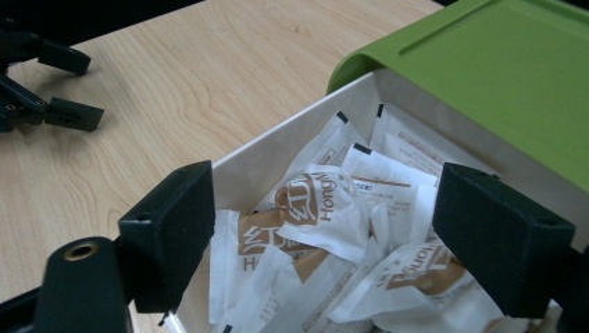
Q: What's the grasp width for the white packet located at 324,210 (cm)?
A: 4.0cm
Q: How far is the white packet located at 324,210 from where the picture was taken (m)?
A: 0.129m
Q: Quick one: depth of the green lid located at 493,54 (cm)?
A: 14.4cm
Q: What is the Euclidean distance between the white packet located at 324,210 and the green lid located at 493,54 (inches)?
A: 4.4in
